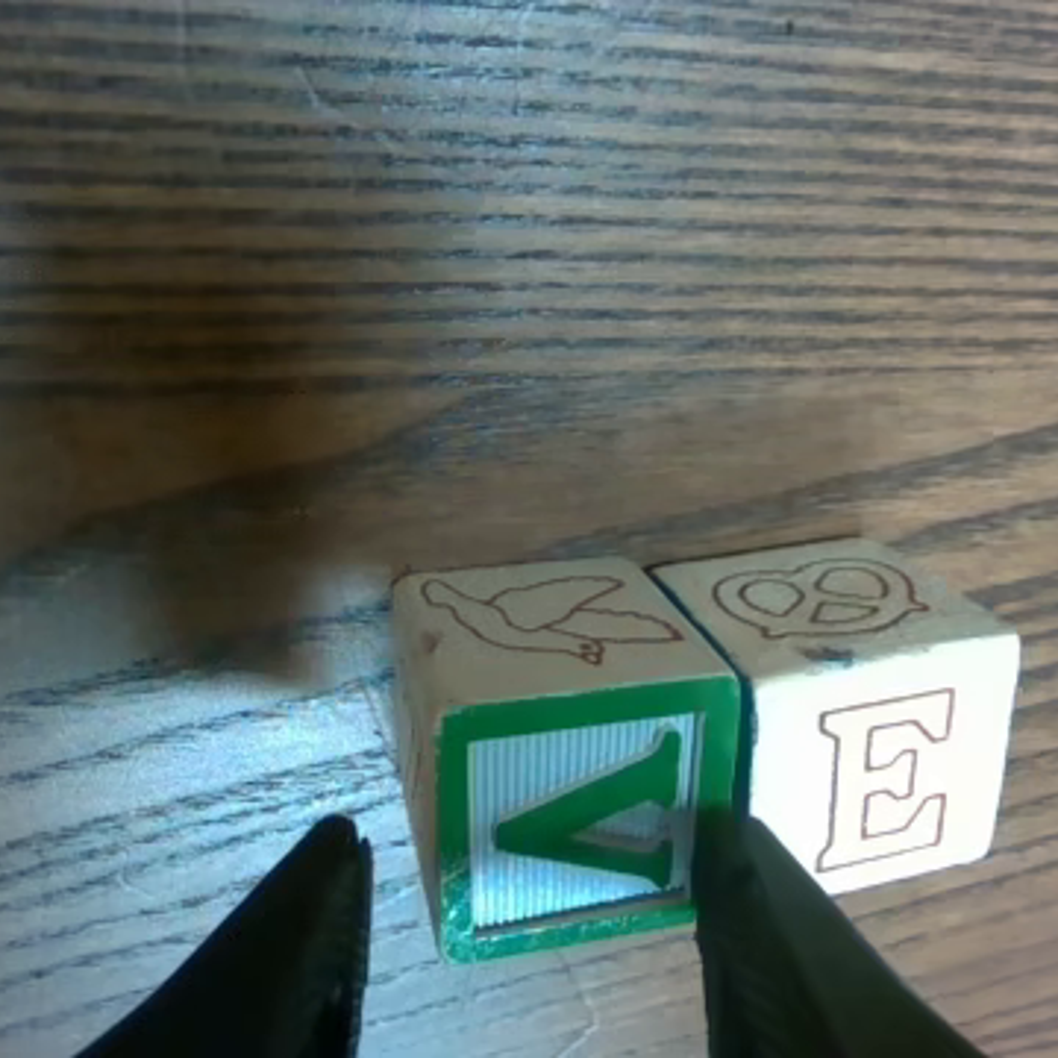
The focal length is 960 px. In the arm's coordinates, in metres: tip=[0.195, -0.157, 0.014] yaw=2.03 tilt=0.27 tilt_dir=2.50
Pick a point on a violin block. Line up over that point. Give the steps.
Violin block: at (871, 659)
Spot straight below the gripper: (519, 868)
Offset right in the picture ~ 0.035 m
Offset up in the picture ~ 0.021 m
Picture right, in the arm's axes = (cos(yaw), sin(yaw)) = (cos(2.03), sin(2.03)) = (-0.443, 0.896)
Picture up, in the arm's axes = (-sin(yaw), cos(yaw)) = (-0.896, -0.443)
Move = offset right * picture right + offset up * picture up = 0.035 * (-0.443, 0.896) + 0.021 * (-0.896, -0.443) = (-0.034, 0.022) m
New position = tip + move = (0.195, -0.157) + (-0.034, 0.022) = (0.161, -0.135) m
Length of the move = sqrt((-0.034)**2 + 0.022**2) = 0.040 m
Lined up to begin with (within 0.02 m)? 0.040 >= 0.02, so no
